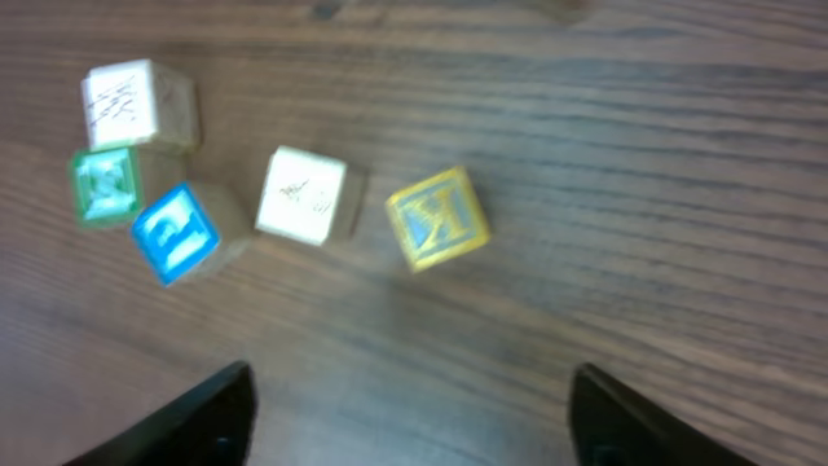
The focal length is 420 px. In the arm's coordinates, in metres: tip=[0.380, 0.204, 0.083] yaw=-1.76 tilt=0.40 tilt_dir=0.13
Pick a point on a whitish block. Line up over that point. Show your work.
Whitish block: at (139, 96)
Spot straight below the gripper: (437, 301)
Gap right in the image ≈ -0.121 m
Gap up in the image ≈ 0.086 m
Image right, in the arm's axes = (cos(yaw), sin(yaw)) = (cos(-1.76), sin(-1.76)) = (-0.188, -0.982)
Image up, in the arm's axes = (-sin(yaw), cos(yaw)) = (0.982, -0.188)
Move = gap right · image right + gap up · image up = -0.121 · (-0.188, -0.982) + 0.086 · (0.982, -0.188) = (0.107, 0.103) m
Target = tip + move = (0.380, 0.204) + (0.107, 0.103) = (0.487, 0.307) m
Distance to move = √(0.107² + 0.103²) = 0.149 m
Already lined up (within 0.02 m)? 0.149 ≥ 0.02, so no
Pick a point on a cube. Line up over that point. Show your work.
Cube: at (435, 212)
Spot straight below the gripper: (437, 301)
Gap right in the image ≈ 0.001 m
Gap up in the image ≈ 0.039 m
Image right, in the arm's axes = (cos(yaw), sin(yaw)) = (cos(-1.76), sin(-1.76)) = (-0.188, -0.982)
Image up, in the arm's axes = (-sin(yaw), cos(yaw)) = (0.982, -0.188)
Move = gap right · image right + gap up · image up = 0.001 · (-0.188, -0.982) + 0.039 · (0.982, -0.188) = (0.038, -0.008) m
Target = tip + move = (0.380, 0.204) + (0.038, -0.008) = (0.418, 0.196) m
Distance to move = √(0.038² + (-0.008)²) = 0.039 m
Already lined up (within 0.02 m)? 0.039 ≥ 0.02, so no
